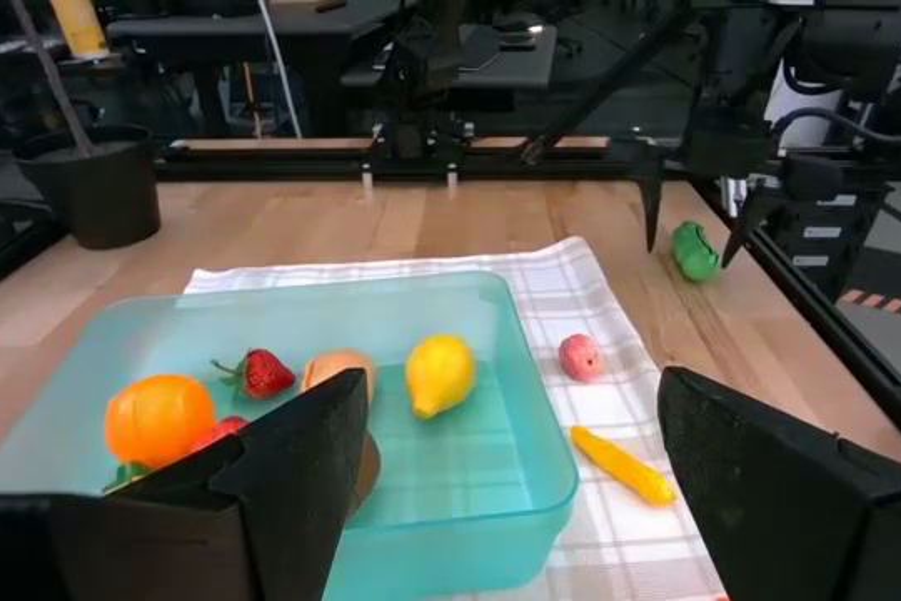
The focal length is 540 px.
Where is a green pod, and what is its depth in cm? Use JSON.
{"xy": [694, 251], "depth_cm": 47.8}
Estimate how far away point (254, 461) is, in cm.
7.1
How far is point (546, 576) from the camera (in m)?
0.257
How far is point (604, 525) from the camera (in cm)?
27.9
